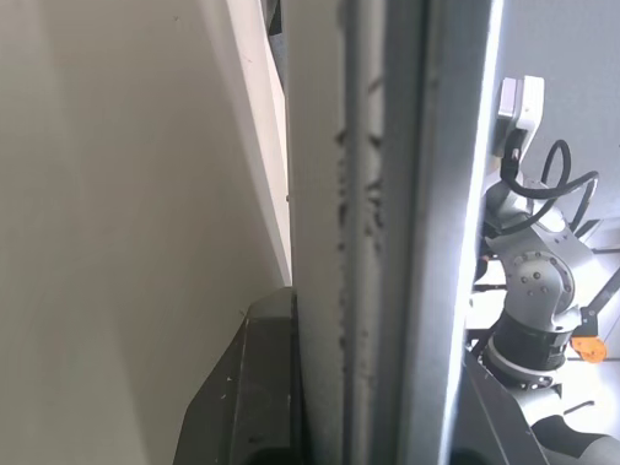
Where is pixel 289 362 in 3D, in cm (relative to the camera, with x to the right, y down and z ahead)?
(-0.3, 1.8, 6.5)

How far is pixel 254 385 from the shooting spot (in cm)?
6.3

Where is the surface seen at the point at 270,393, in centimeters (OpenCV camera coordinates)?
(-0.5, 2.1, 6.2)

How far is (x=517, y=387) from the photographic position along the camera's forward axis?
0.379 metres

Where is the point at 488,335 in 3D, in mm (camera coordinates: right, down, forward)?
(145, 85, 396)

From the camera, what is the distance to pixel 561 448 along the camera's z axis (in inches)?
14.37

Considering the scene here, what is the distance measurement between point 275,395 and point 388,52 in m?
0.043

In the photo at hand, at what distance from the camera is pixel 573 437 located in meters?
0.368

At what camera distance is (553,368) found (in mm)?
374

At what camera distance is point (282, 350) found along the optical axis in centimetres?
6.7

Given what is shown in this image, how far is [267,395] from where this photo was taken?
61 millimetres

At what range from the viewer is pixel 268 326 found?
0.071m

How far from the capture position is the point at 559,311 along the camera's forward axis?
36.1 cm
